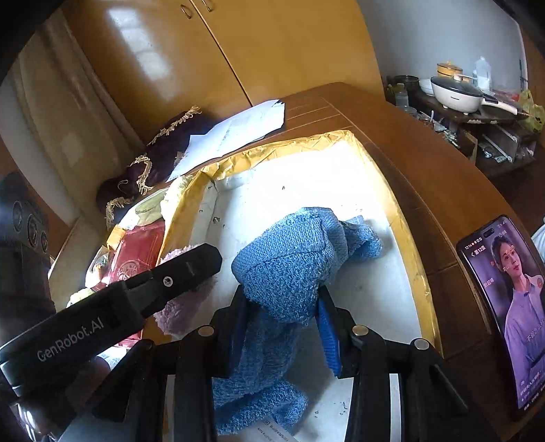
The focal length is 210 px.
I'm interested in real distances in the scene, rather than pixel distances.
The distance separating point (376,65) and point (314,86) is roughly 0.233 m.
The distance separating point (331,188) and point (302,72) is roughly 0.515 m.
The distance separating point (329,61) and point (293,301) is roughly 0.671 m.
The nearer to the camera, of point (331,188) and point (329,61), is point (331,188).
The distance from the camera to point (314,86) comes out to 0.549 m.
Point (376,65) lies at roughly 0.491 m from the camera.
The estimated depth of point (296,106) from the camera is 0.455 m.
Seen from the camera, point (302,72) lies at a depth of 0.519 m.
